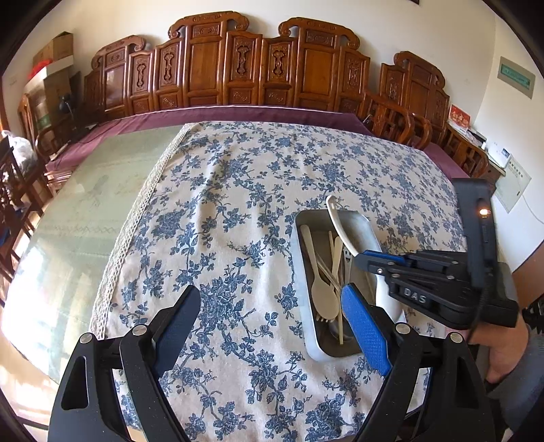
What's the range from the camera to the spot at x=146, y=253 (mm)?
approx. 294mm
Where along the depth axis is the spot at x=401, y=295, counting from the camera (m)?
approx. 0.138m
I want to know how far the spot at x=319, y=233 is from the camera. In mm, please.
approx. 345mm
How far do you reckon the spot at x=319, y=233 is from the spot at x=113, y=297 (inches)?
approx. 13.8in
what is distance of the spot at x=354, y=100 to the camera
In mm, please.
approx. 1103mm
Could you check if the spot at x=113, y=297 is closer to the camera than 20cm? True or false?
false
